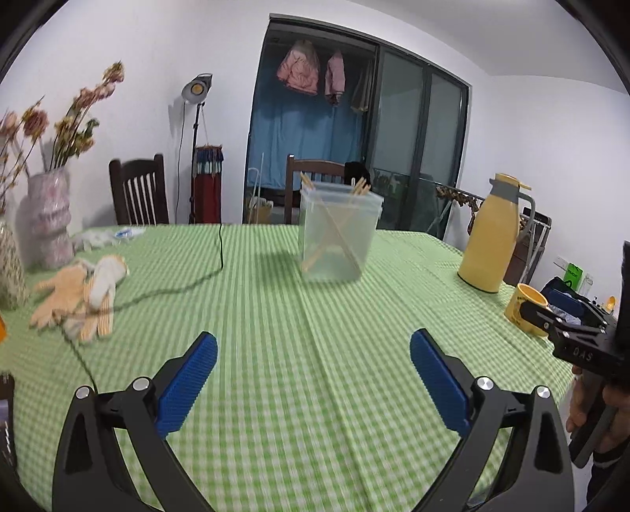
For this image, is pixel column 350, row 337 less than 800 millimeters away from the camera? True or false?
True

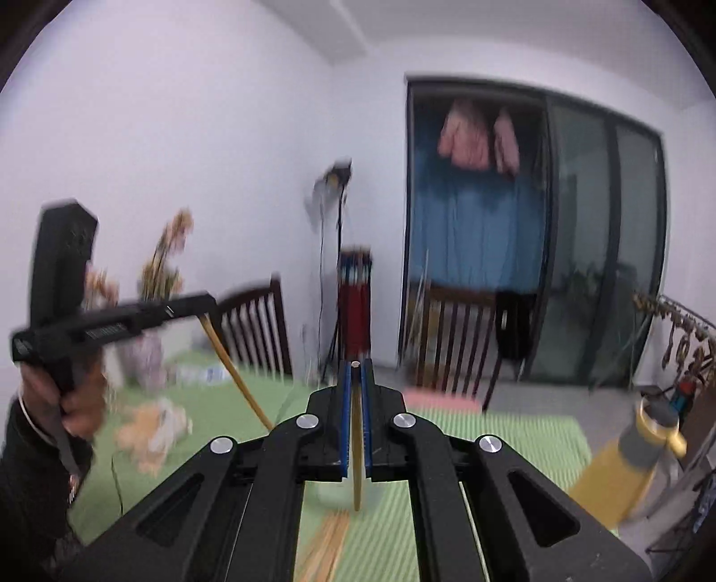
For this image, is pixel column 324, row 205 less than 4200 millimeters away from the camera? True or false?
True

